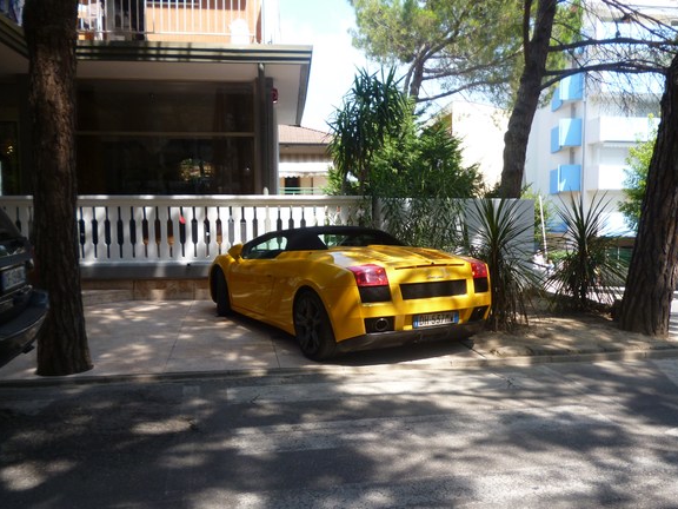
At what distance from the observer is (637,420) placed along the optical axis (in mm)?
4558

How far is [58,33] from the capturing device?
5.23 metres

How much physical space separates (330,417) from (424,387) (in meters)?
1.15

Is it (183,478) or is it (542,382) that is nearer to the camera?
(183,478)

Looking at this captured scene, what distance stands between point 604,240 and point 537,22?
623 cm

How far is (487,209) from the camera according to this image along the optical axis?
7.28 metres

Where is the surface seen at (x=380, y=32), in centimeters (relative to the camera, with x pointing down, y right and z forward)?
(-749, 142, 2066)

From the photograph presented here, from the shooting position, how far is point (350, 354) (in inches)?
253

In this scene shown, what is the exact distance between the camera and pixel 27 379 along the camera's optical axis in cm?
548

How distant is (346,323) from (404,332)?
0.58 m

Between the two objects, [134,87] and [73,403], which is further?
[134,87]

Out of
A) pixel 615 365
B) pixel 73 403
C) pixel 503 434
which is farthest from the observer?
pixel 615 365

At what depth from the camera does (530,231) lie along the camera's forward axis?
994 centimetres

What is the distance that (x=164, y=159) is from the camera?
41.9ft

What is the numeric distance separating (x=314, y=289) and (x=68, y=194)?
7.71ft

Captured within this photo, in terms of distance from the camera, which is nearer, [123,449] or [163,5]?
[123,449]

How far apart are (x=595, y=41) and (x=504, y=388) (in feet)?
32.7

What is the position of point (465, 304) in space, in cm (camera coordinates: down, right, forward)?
(51, 128, 617)

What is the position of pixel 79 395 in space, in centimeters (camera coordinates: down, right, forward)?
(119, -220, 524)

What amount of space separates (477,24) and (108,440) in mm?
15683

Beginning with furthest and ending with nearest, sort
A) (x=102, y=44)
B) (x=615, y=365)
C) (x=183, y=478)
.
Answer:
(x=102, y=44) > (x=615, y=365) > (x=183, y=478)

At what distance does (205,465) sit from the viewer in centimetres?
377

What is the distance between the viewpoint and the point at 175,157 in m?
12.8
